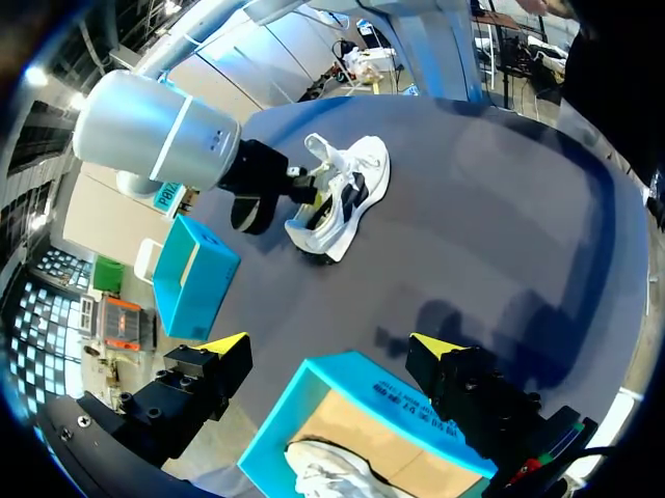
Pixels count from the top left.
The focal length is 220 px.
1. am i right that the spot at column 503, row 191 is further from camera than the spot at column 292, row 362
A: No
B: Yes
A
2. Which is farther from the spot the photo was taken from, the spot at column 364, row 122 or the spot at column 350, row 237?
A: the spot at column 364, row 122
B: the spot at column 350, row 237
A
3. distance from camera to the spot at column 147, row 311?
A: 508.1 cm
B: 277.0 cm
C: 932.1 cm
B
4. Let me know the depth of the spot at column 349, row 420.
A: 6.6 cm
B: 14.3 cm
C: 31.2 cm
C
